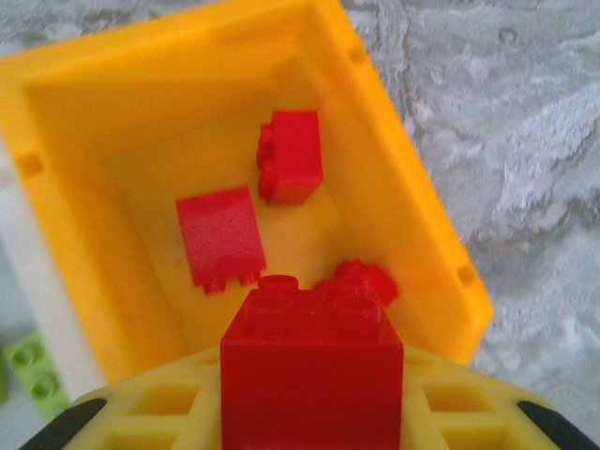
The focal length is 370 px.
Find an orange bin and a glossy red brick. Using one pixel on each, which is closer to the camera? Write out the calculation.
Orange bin: pixel (84, 122), depth ≈ 13.6 cm
Glossy red brick: pixel (311, 361), depth ≈ 5.2 cm
Depths: 5.2 < 13.6
Closer: glossy red brick
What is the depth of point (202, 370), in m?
0.07
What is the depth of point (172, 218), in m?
0.18
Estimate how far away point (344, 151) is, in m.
0.16
